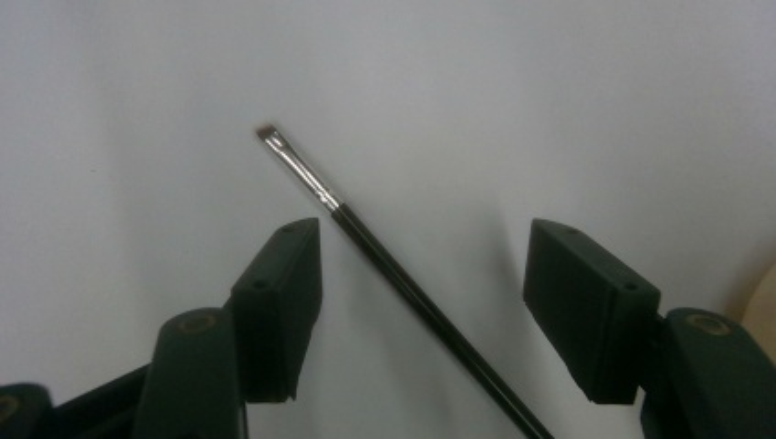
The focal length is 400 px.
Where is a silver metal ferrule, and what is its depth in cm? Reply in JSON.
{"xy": [268, 132], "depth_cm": 12.7}
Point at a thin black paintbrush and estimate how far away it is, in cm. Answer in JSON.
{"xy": [343, 214], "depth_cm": 12.3}
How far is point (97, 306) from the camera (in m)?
0.124
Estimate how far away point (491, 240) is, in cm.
12.4
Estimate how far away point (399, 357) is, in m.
0.122
